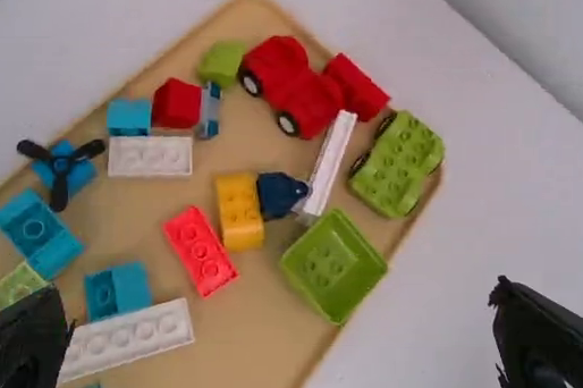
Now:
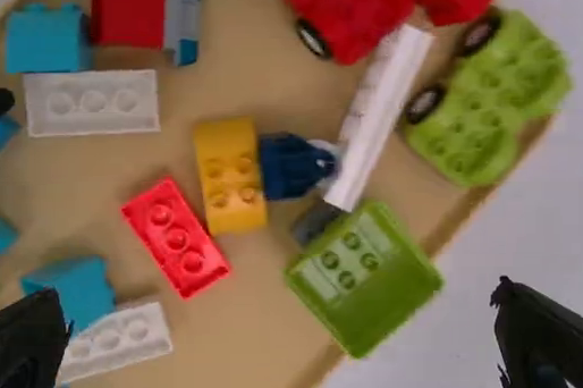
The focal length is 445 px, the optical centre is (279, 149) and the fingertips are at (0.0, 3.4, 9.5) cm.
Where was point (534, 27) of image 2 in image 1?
[417, 119]
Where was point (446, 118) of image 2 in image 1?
[373, 169]
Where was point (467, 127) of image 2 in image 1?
[388, 177]
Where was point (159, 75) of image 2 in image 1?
[193, 142]
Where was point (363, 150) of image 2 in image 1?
[323, 182]
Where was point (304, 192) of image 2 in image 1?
[288, 212]
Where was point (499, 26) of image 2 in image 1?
[396, 117]
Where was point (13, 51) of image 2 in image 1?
[111, 116]
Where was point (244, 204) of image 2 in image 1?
[250, 220]
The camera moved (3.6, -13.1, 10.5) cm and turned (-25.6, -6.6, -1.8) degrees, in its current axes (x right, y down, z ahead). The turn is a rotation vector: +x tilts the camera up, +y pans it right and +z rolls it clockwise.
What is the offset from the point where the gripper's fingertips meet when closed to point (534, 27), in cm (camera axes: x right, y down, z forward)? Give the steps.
In image 1: (417, 119)
Lens distortion: small
Without the rotation = (417, 119) rotated by (25.6, 6.6, 1.8) degrees = (506, -103)
Shift in y = -103 − 27 = -130 px
Pixels from centre = -103 − 149 = -252 px
Depth = (focal length × move down − pixels from centre × move ahead) / shift = (445 × (-13.1) − (-252) × 10.5) / (-130) = (-5829.5 − (-2646)) / (-130) = -3183.5 / (-130) = 24.5 cm
Right of the camera ≈ 14.2 cm
Down from the camera ≈ -6.8 cm
From the fingertips = (right, down, depth) − fingertips = (14.2, -6.8, 24.5) − (0.0, 3.4, 9.5) = (14.2, -10.2, 15.0) cm
Between the fingers? no
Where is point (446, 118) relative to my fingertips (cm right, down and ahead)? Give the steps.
In image 1: (373, 169)
Lens distortion: small
Without the rotation = (373, 169) rotated by (25.6, 6.6, 1.8) degrees = (442, -39)
Shift in y = -39 − 118 = -157 px
Pixels from centre = -39 − 149 = -188 px
Depth = (focal length × move down − pixels from centre × move ahead) / shift = (445 × (-13.1) − (-188) × 10.5) / (-157) = (-5829.5 − (-1974)) / (-157) = -3855.5 / (-157) = 24.6 cm
Right of the camera = (x − centre x) × depth / focal length = (446 − 279) × 24.6 / 445 = 9.2 cm
Down from the camera = (y − centre y) × depth / focal length = (118 − 149) × 24.6 / 445 = -1.7 cm
From the fingertips = (right, down, depth) − fingertips = (9.2, -1.7, 24.6) − (0.0, 3.4, 9.5) = (9.2, -5.1, 15.1) cm
Between the fingers? no
